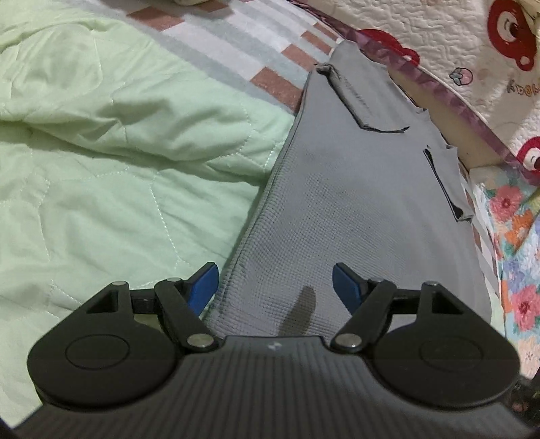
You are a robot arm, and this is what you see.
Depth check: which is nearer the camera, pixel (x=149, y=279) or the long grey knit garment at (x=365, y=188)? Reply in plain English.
pixel (x=149, y=279)
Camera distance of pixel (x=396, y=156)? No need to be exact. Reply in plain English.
Close to 36 cm.
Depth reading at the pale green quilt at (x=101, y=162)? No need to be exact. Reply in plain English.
Estimated at 15 cm.
